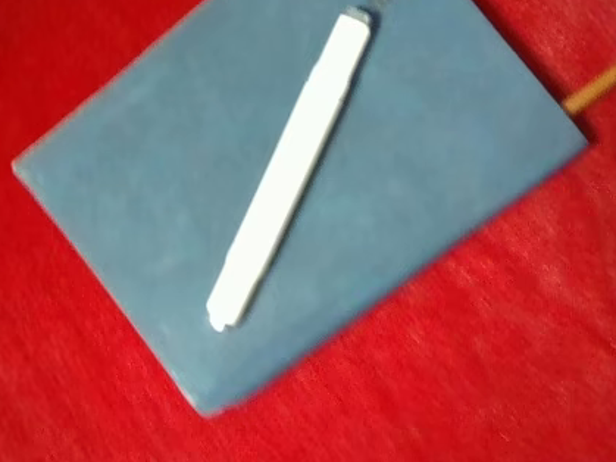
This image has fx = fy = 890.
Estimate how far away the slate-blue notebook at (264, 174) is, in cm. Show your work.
Physical size ~ 20.8 cm
Endpoints: (114, 299), (473, 3)
Apparent size = sqrt((473 - 114)**2 + (299 - 3)**2) = 465 px
Distance = focal length * physical size / apparent size = 890 * 20.8 / 465 = 39.8 cm
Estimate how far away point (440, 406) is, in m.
0.40
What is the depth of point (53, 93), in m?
0.44
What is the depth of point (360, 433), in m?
0.41
